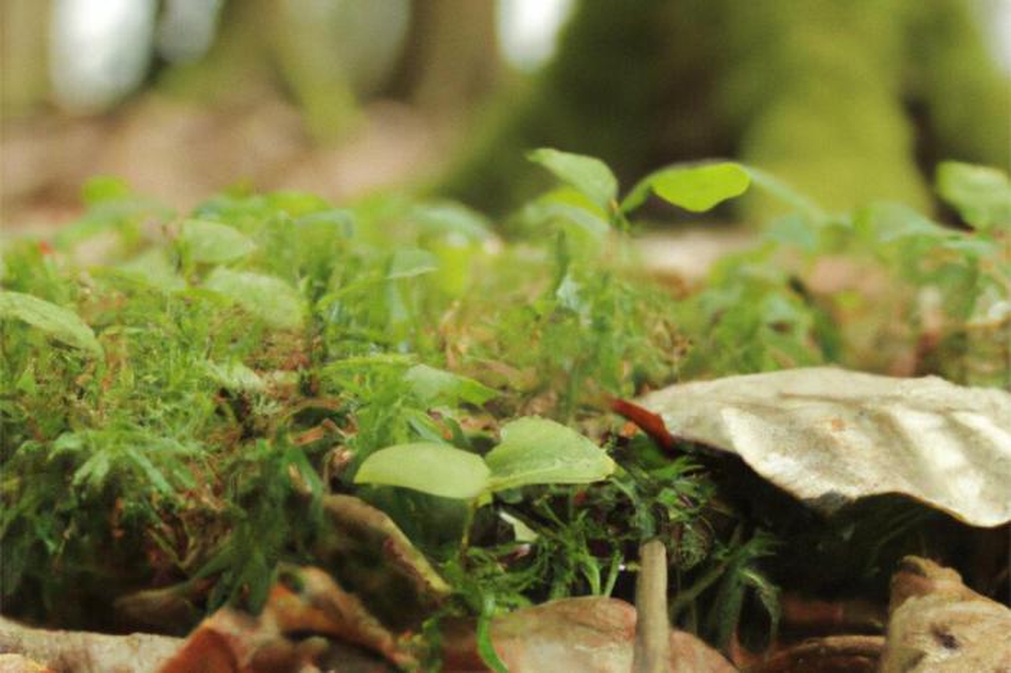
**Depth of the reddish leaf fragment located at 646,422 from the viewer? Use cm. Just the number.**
21.7

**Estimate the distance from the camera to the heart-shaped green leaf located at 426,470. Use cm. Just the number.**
18.8

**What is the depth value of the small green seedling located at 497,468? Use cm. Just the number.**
19.7

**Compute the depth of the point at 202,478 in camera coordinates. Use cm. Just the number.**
20.4

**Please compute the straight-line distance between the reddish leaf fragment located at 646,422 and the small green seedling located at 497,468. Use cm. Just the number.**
2.8

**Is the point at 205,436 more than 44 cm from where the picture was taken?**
no

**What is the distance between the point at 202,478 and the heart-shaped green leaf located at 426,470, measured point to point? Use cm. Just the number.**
3.3

